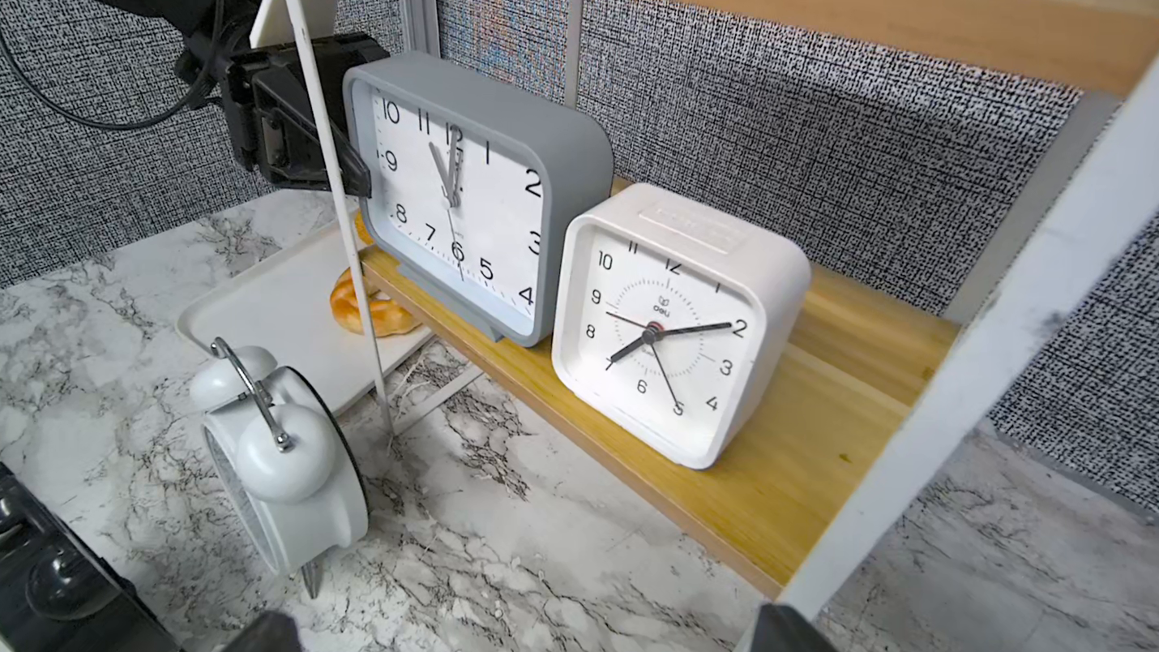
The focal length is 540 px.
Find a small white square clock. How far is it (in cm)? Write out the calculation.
Position in the image: (684, 286)
Edges: (619, 424), (709, 207)
Span in the image = √((709 - 619)² + (424 - 207)²) = 235 px
True span ≈ 9.5 cm
Depth = focal length × true span / span in the image = 540 × 9.5 / 235 = 21.8 cm
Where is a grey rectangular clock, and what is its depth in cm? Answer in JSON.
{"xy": [489, 165], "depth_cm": 24.8}
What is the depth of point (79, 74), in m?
0.609
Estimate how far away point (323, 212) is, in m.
0.711
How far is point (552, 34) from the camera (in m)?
0.684
